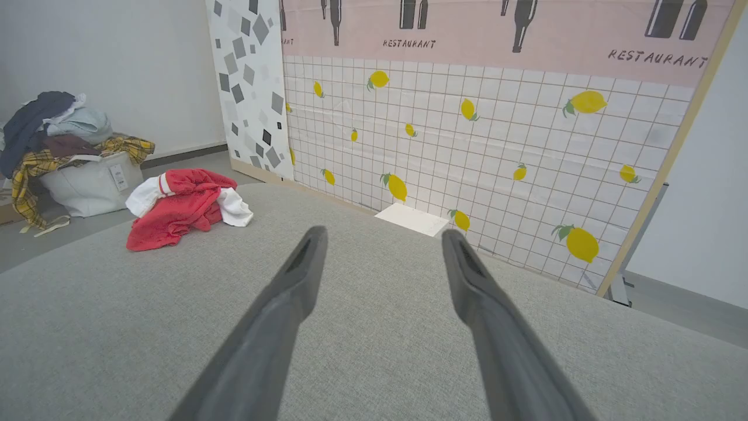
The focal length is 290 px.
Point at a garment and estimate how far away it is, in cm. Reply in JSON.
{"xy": [183, 199], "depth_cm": 42.0}
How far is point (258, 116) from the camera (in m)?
1.36
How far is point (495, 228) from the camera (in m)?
0.90
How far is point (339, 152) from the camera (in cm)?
115.9
